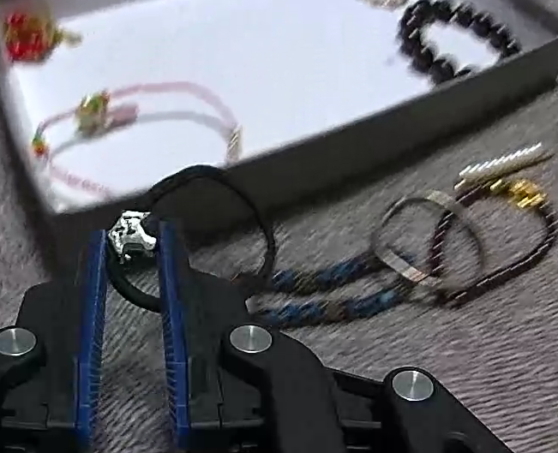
Of the grey tray at x=417, y=134 and the silver charm at x=135, y=234, the one nearer the lens is the silver charm.
Of the surface at x=540, y=287 and the red charm at x=27, y=37, the one nearer the lens is the surface at x=540, y=287.
Of the surface at x=288, y=130 and the surface at x=379, y=397, the one nearer the lens is the surface at x=379, y=397.
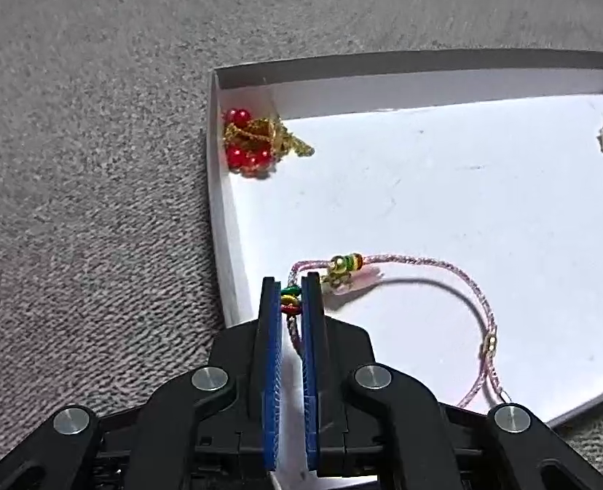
Of the grey blanket at x=2, y=173 and the shallow white tray at x=438, y=74, the one nearer the lens is the grey blanket.
Of the surface at x=75, y=397 and the surface at x=102, y=237, the one nearer the lens is the surface at x=75, y=397.
Of the surface at x=494, y=293 and the surface at x=340, y=456, the one nearer the lens is the surface at x=340, y=456.
